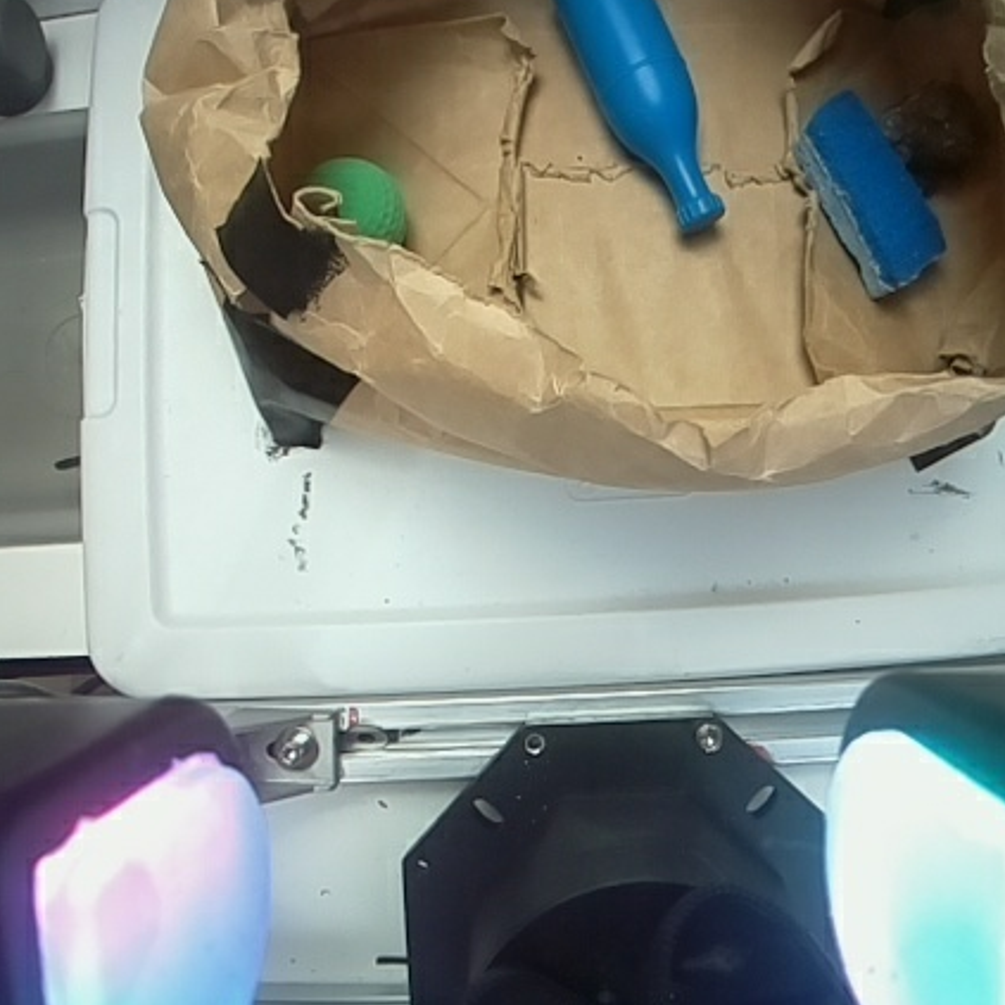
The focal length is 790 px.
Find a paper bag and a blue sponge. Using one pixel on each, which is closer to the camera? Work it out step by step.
Paper bag: pixel (514, 378), depth ≈ 16.7 cm
Blue sponge: pixel (868, 188), depth ≈ 26.5 cm
Comparison: 16.7 < 26.5
Closer: paper bag
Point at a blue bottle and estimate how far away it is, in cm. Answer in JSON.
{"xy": [633, 74], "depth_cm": 26.9}
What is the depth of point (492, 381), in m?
0.168
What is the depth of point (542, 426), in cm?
17.4
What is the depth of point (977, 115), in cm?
26.2
